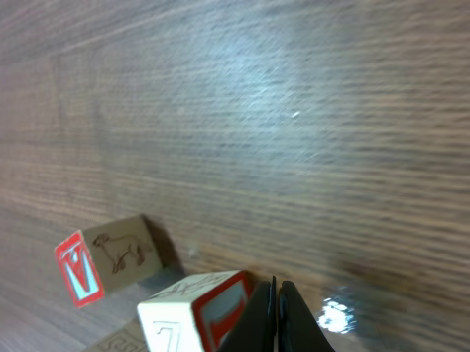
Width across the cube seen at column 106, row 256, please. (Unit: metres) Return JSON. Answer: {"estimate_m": 0.027}
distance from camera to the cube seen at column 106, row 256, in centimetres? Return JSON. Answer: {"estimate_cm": 13.4}
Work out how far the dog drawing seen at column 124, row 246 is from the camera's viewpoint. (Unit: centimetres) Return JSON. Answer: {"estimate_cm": 14.1}
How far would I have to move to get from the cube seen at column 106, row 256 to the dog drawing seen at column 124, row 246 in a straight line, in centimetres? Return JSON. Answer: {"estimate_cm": 0.9}
